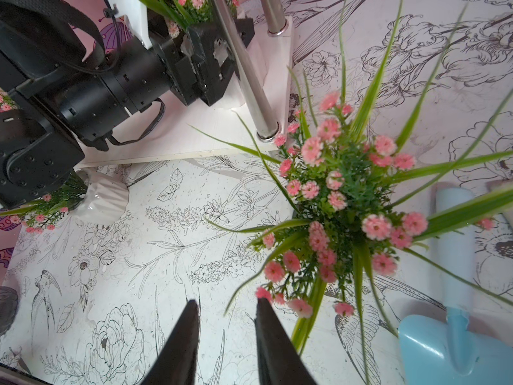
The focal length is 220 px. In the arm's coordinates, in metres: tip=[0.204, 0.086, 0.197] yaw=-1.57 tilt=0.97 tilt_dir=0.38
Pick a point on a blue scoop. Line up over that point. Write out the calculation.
Blue scoop: pixel (456, 337)
Going straight down, the gripper lands at: (303, 299)
Offset right in the picture: about 0.118 m
Offset up in the picture: about -0.022 m
Picture right, in the arm's axes = (cos(yaw), sin(yaw)) = (cos(-1.57), sin(-1.57)) = (0.001, -1.000)
Picture up, in the arm's axes = (-sin(yaw), cos(yaw)) = (1.000, 0.001)
Move = offset right * picture right + offset up * picture up = 0.118 * (0.001, -1.000) + (-0.022) * (1.000, 0.001) = (-0.022, -0.118) m
New position = tip + move = (0.204, 0.086) + (-0.022, -0.118) = (0.182, -0.032) m
Distance to move = sqrt((-0.022)^2 + (-0.118)^2) = 0.120 m
Lined up before the move (within 0.02 m)? 0.120 >= 0.02, so no
